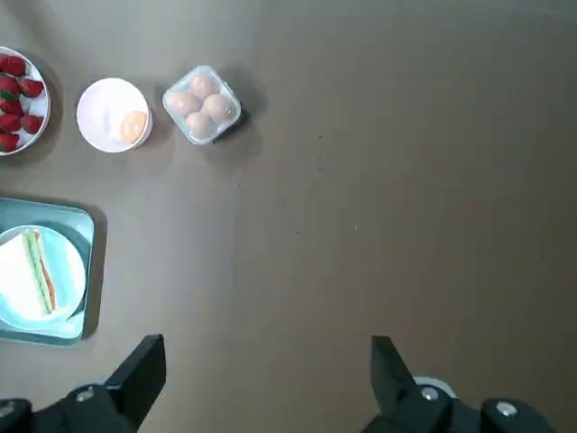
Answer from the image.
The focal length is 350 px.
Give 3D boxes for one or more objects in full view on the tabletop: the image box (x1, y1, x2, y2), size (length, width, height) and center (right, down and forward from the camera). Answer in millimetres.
clear plastic egg carton: [162, 65, 242, 145]; [104, 101, 56]; [-137, -179, 576] mm
white bowl: [77, 78, 152, 153]; [119, 119, 29]; [-293, -169, 594] mm

